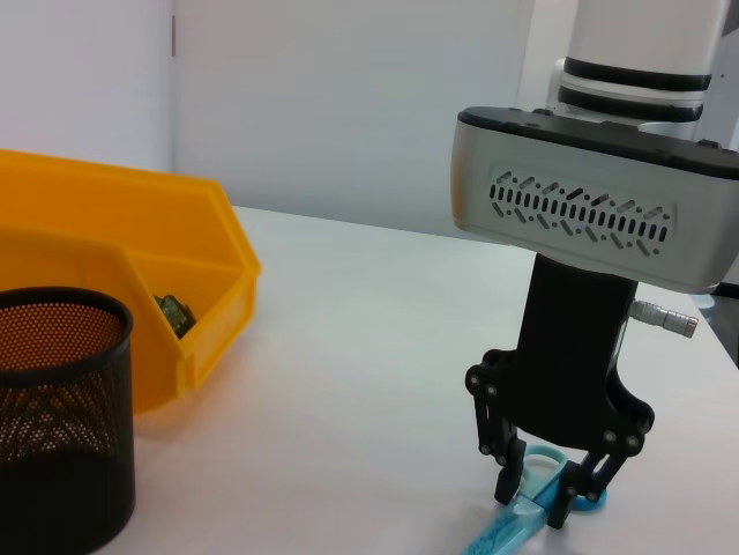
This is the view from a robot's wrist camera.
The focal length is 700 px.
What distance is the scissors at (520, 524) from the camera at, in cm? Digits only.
36.6
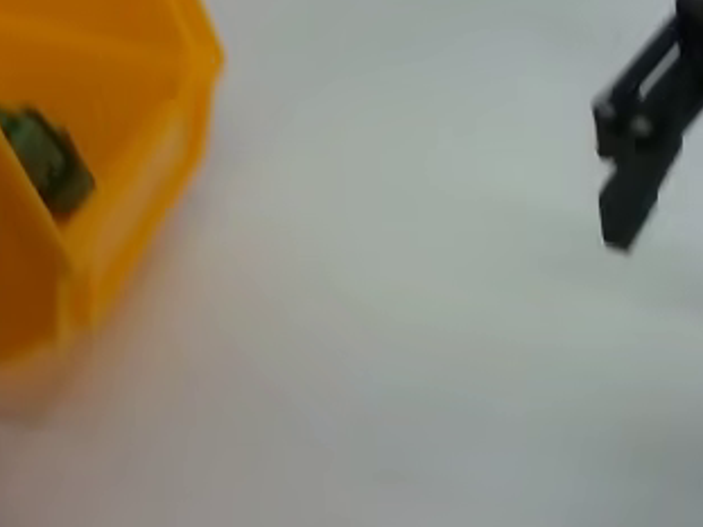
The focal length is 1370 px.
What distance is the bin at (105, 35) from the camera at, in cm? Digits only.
46.3
